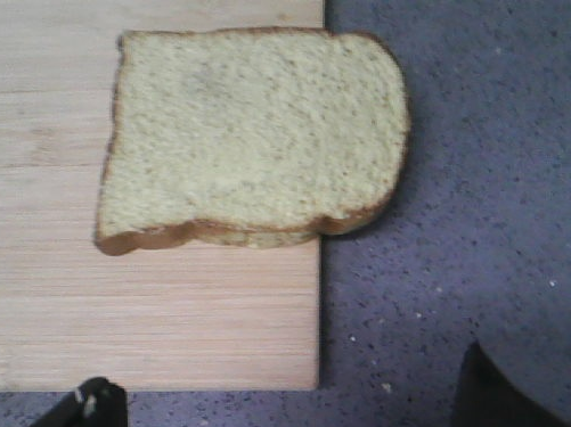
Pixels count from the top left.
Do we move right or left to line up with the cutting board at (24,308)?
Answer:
left
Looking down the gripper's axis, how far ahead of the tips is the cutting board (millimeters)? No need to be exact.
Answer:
138
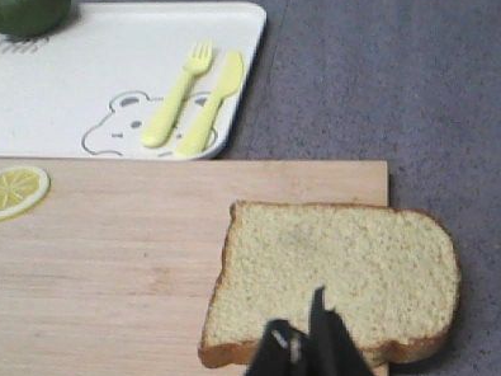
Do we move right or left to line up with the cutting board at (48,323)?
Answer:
left
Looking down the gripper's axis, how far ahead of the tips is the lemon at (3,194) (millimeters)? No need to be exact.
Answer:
332
